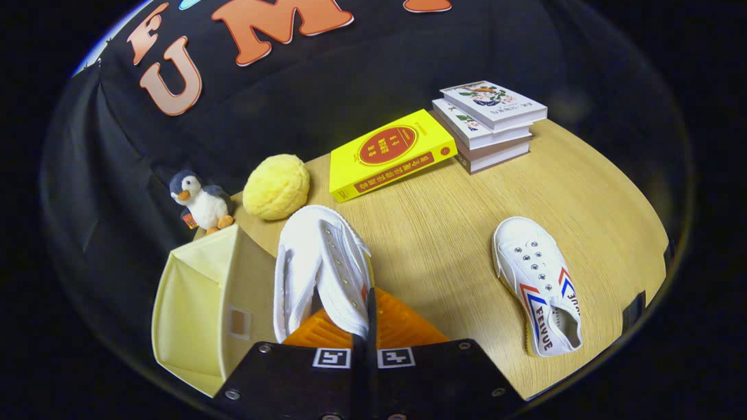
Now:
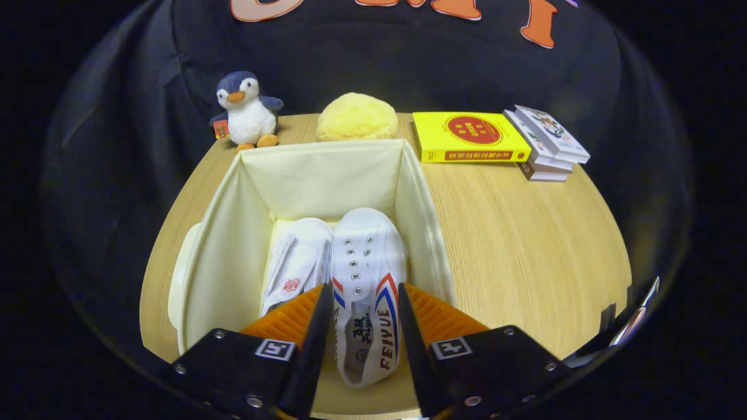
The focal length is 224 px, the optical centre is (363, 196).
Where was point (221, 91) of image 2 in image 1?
[172, 193]
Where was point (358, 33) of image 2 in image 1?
[257, 95]
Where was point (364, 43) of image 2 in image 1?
[267, 102]
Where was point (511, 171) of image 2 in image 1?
[446, 171]
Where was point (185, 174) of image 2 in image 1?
hidden
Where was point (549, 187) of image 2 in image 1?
[505, 169]
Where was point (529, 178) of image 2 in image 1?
[470, 171]
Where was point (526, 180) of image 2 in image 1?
[467, 174]
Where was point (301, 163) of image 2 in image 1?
[198, 250]
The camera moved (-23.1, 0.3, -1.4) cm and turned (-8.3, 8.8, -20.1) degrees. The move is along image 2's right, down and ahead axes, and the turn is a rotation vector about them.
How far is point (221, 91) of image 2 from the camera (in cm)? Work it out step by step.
Same point in image 1: (172, 193)
Lens distortion: too large to triangulate
Depth ~ 36.4 cm
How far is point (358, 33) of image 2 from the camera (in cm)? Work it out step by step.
Same point in image 1: (257, 95)
Lens distortion: too large to triangulate
Depth ~ 47.0 cm
